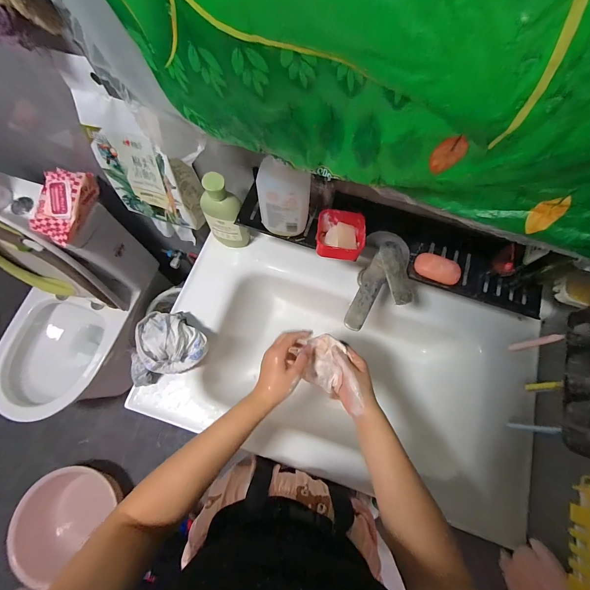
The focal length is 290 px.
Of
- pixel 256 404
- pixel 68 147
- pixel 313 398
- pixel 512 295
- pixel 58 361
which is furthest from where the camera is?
pixel 58 361

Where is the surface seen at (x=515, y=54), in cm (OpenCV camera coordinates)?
(11.3, -12.3, 14.7)

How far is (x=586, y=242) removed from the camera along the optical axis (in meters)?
0.268

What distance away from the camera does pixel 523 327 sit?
0.642m

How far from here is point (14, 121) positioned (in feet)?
2.477

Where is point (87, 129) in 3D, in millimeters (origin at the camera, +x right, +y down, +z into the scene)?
(-381, -305, 544)

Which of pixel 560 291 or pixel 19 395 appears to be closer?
pixel 560 291

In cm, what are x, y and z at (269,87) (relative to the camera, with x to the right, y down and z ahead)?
(-1.7, -14.7, 20.7)

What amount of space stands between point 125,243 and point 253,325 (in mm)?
545

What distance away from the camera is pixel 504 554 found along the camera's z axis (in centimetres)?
51.7

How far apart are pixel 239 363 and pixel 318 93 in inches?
23.67

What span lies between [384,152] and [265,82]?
10.6cm

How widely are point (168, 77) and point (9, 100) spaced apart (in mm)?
830

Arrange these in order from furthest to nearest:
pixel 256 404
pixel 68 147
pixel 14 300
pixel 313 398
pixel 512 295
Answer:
1. pixel 14 300
2. pixel 68 147
3. pixel 313 398
4. pixel 512 295
5. pixel 256 404

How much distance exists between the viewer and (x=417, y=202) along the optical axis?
329 mm

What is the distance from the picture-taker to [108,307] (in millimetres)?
1035

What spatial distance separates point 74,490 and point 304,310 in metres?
1.193

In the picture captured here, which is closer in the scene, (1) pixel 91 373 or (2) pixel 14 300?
(1) pixel 91 373

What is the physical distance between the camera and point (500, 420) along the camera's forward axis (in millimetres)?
592

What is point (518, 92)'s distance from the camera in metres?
0.162

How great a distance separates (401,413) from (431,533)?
1.209 feet

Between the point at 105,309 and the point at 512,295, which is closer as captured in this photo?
the point at 512,295

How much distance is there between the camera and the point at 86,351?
1199mm
